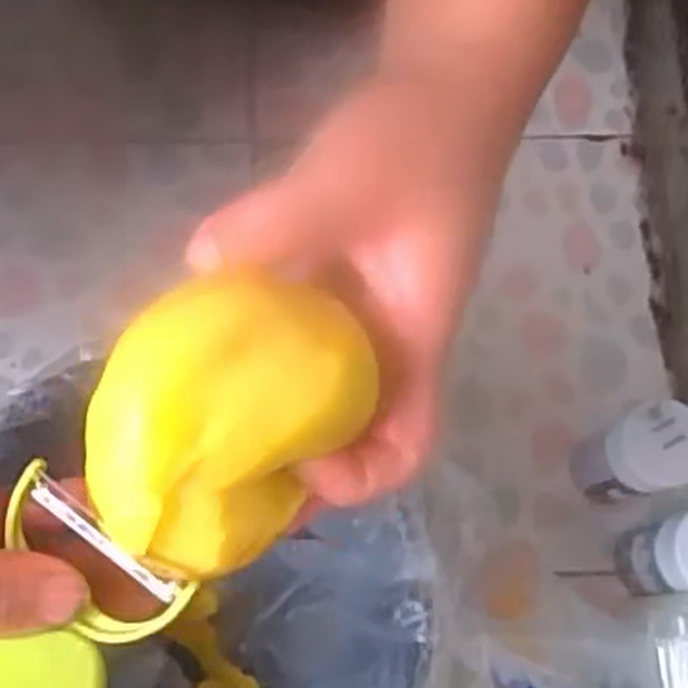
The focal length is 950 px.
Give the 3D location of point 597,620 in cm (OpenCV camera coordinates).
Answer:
(13.5, 14.8, 52.8)

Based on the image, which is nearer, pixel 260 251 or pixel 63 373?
pixel 260 251

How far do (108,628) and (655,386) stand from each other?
20.29 inches

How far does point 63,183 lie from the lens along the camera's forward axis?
2.158 feet

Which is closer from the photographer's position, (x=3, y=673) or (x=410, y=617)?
(x=3, y=673)

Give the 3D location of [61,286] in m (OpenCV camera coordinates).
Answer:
(-0.193, -0.040, 0.632)

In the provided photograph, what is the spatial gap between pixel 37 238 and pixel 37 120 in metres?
0.093

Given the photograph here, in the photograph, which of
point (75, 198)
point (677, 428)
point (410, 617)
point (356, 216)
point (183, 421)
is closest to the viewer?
point (183, 421)

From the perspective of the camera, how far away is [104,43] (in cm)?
68.5

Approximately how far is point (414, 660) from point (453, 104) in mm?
225

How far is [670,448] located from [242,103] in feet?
1.194

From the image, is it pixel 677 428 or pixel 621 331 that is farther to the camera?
pixel 621 331

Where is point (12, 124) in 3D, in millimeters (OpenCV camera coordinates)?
(-240, -160, 668)

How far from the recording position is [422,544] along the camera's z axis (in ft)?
1.306

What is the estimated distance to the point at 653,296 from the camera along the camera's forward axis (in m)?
0.700

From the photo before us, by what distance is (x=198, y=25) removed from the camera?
0.685 metres

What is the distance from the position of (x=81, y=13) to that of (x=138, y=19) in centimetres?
4.4

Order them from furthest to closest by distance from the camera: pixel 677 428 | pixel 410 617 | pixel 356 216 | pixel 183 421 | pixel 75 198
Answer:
pixel 75 198, pixel 677 428, pixel 410 617, pixel 356 216, pixel 183 421

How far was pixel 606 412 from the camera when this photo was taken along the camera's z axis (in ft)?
2.179

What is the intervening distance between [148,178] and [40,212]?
3.14 inches

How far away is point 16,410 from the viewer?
15.35 inches

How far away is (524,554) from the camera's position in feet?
2.010

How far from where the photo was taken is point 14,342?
0.616 m
